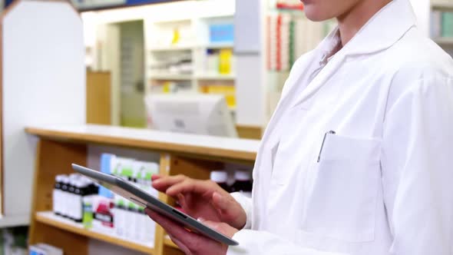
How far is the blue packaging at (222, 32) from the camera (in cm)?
866.4
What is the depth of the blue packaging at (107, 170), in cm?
298.8
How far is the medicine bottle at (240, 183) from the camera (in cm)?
227.1
